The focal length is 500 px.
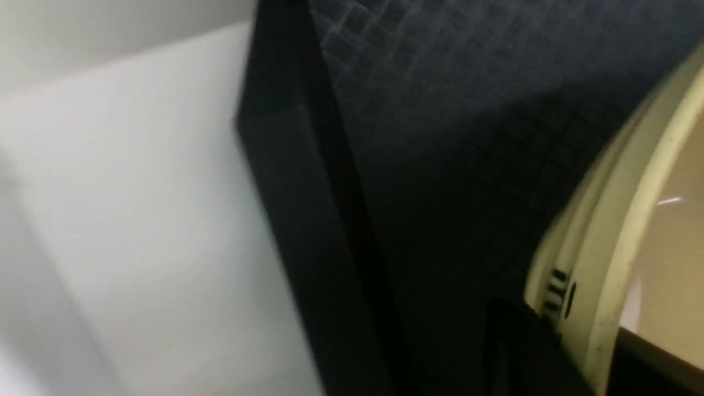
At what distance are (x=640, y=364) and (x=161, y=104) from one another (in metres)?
0.168

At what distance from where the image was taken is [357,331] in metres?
0.176

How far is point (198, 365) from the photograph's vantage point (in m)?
0.204

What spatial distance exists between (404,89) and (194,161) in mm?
83

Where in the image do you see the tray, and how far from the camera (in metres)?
[439,110], 0.187 metres

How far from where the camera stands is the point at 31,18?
175 mm

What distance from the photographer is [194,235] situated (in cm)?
19.3

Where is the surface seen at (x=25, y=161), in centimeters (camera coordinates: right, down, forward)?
(-12.2, -1.6, 18.4)

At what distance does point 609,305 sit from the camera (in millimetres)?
90

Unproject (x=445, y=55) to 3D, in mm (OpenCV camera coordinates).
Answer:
(33, -55, 184)

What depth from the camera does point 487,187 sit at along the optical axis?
0.194 meters

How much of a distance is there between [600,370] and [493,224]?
4.23 inches

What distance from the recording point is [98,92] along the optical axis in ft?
0.596

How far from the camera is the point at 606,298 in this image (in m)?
0.090

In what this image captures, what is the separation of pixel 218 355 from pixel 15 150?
10.8 centimetres
